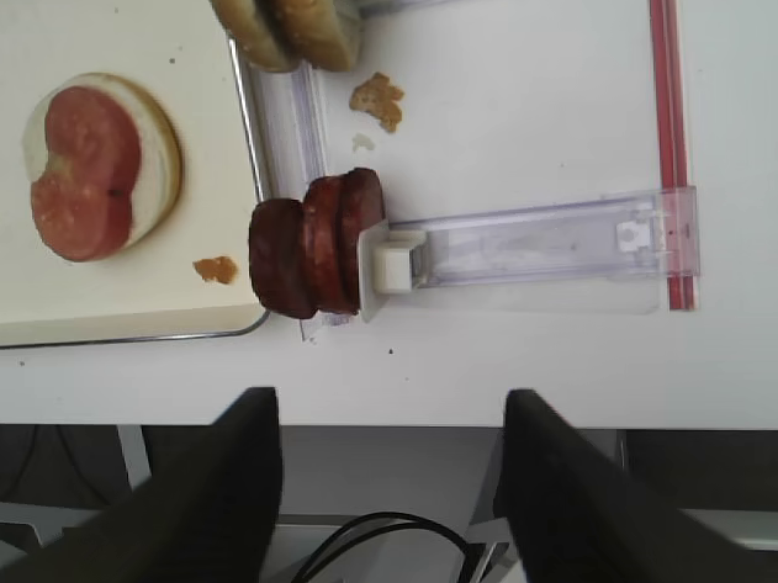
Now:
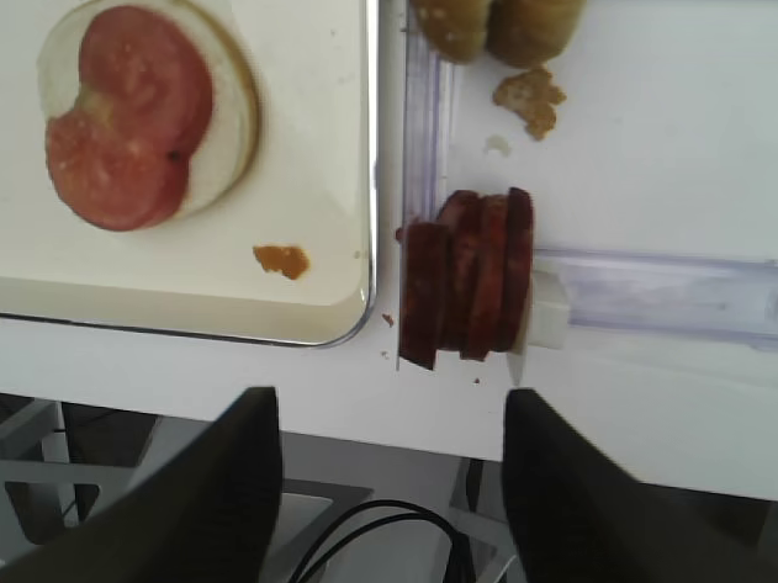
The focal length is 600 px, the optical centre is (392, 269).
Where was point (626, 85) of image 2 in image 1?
[447, 74]
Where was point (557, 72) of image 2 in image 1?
[393, 74]
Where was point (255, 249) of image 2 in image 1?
[194, 264]
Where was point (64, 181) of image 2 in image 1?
[46, 229]
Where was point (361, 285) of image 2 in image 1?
hidden
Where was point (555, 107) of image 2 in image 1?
[398, 103]
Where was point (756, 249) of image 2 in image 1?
[588, 190]
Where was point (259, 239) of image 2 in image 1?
[196, 256]
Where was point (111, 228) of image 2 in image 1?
[79, 259]
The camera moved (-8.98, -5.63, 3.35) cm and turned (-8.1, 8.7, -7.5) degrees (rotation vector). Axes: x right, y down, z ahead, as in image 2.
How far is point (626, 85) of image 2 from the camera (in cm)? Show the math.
In image 1: (447, 74)
Lens distortion: small
With the camera's turn undone = (447, 74) rotated by (8.1, -8.7, 7.5) degrees = (388, -20)
Shift in x = 388 - 626 = -238 px
Pixels from centre = 388 - 392 = -4 px
Depth = (focal length * move right - pixels from centre * move ahead) / shift = (600 * (-8.98) - (-4) * 3.35) / (-238) = (-5388 - (-13.4)) / (-238) = -5374.6 / (-238) = 22.6 cm
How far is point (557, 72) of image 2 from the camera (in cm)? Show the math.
In image 1: (393, 74)
Lens distortion: small
With the camera's turn undone = (393, 74) rotated by (8.1, -8.7, 7.5) degrees = (332, -31)
Shift in x = 332 - 557 = -225 px
Pixels from centre = 332 - 392 = -60 px
Depth = (focal length * move right - pixels from centre * move ahead) / shift = (600 * (-8.98) - (-60) * 3.35) / (-225) = (-5388 - (-201)) / (-225) = -5187 / (-225) = 23.1 cm
